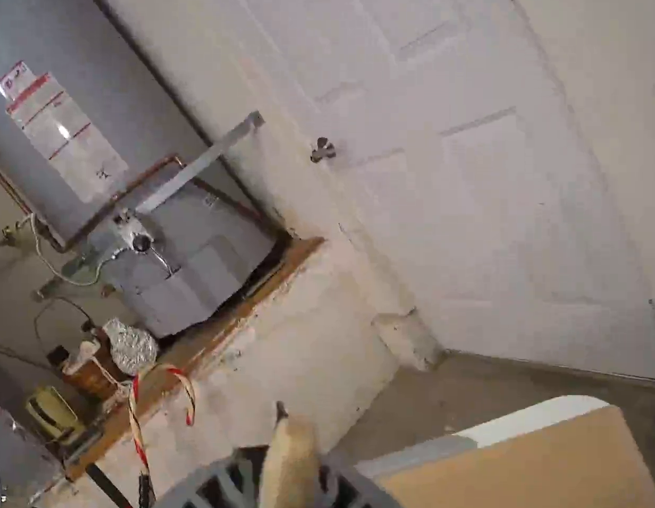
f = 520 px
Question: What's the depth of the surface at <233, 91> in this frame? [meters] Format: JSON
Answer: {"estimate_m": 1.63}

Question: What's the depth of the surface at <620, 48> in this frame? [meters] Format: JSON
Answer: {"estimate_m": 0.79}

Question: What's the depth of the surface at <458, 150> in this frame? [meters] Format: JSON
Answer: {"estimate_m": 1.23}

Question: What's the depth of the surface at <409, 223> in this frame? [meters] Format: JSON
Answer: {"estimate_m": 1.54}

